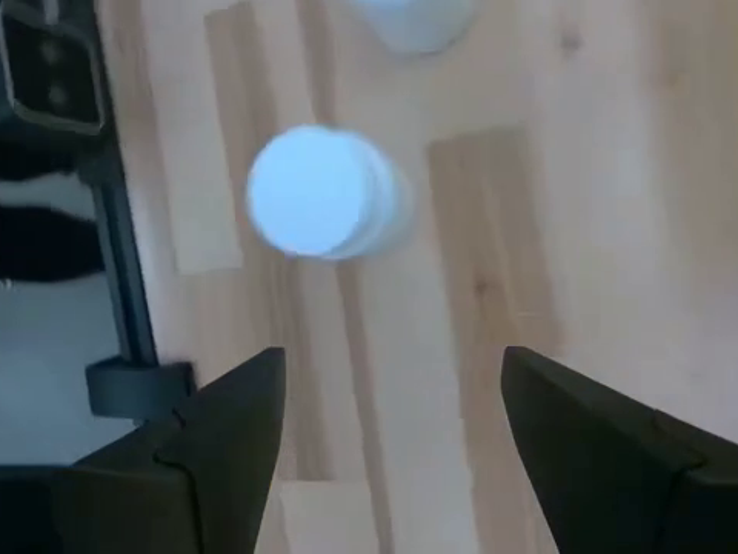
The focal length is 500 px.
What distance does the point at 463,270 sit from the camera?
19.7 cm

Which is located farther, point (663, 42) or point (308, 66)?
point (308, 66)

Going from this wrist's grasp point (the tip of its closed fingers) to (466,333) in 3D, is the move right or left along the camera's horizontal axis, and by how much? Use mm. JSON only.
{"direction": "right", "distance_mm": 32}

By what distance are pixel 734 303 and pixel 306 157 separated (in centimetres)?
15.3

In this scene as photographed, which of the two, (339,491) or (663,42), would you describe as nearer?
(663,42)

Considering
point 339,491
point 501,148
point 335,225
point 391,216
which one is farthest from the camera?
point 339,491

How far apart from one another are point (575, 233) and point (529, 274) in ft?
0.072

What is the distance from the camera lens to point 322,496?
0.222 meters

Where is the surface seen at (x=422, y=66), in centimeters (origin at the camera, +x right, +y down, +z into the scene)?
(2.0, -8.1, 19.4)

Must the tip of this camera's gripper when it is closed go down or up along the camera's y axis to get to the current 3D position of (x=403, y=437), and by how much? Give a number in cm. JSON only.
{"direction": "down", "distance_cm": 4.8}

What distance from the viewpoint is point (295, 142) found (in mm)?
136

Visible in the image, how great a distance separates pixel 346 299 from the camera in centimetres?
21.0

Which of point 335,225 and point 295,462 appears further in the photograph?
point 295,462

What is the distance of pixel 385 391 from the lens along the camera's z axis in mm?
210

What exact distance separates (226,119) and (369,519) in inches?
7.29

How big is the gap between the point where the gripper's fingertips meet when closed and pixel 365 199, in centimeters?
4.8

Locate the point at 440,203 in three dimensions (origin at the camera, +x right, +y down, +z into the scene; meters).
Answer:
(0.028, -0.028, 0.197)

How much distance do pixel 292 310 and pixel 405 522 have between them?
0.337 ft

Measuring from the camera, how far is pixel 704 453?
0.063m

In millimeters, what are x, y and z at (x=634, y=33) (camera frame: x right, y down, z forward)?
(91, -84, 175)

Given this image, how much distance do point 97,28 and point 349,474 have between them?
234 millimetres

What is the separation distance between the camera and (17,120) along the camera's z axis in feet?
0.601

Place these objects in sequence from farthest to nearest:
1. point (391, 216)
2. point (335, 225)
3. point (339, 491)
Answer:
point (339, 491), point (391, 216), point (335, 225)

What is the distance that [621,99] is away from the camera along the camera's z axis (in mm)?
178

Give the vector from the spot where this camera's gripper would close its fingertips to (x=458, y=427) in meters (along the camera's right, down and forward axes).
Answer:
(0.030, 0.041, 0.094)

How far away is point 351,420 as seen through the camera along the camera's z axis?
0.215m

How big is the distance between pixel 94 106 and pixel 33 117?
3.3 centimetres
